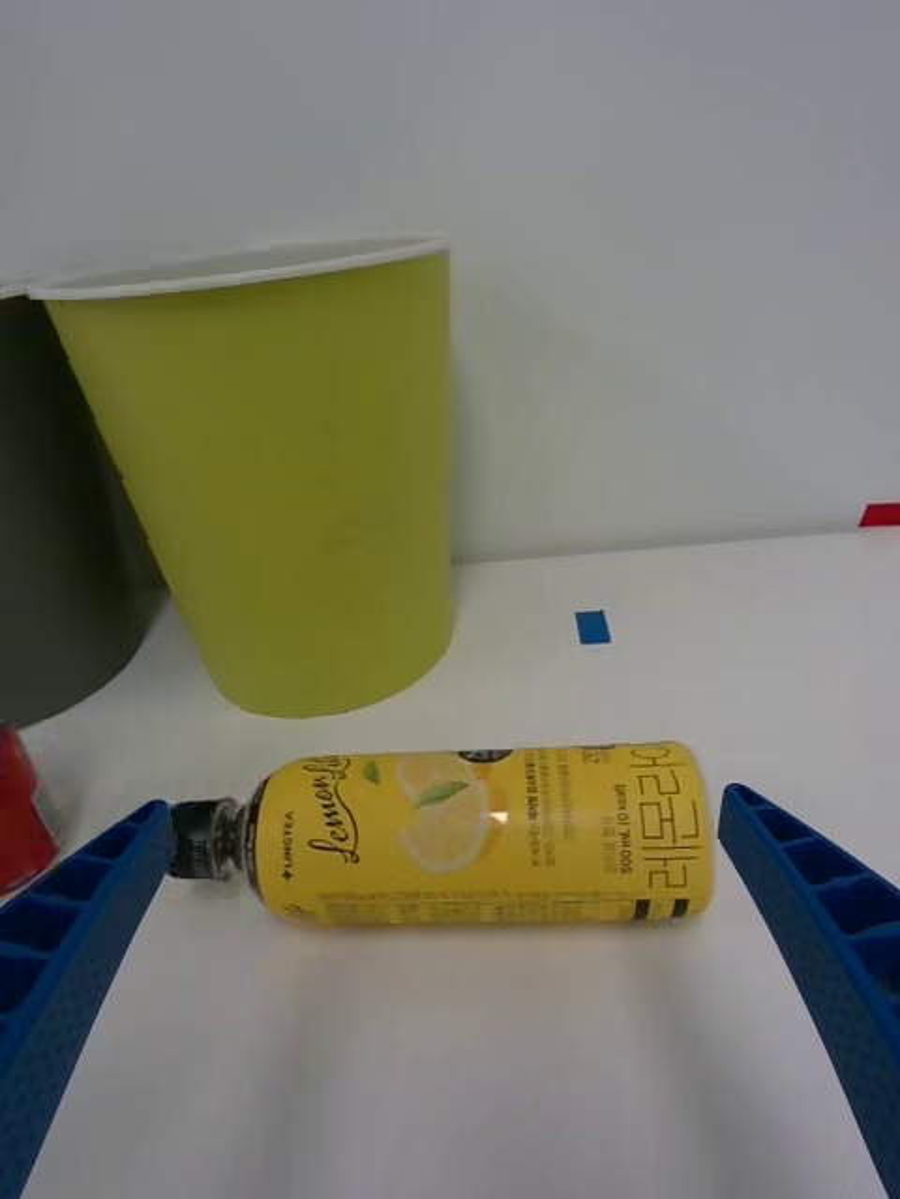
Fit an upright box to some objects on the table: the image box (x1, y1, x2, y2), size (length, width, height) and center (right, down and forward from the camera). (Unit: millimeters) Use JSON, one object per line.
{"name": "yellow plastic bottle", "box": [171, 742, 712, 924], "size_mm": [195, 43, 64], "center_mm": [-8, 98, 277]}

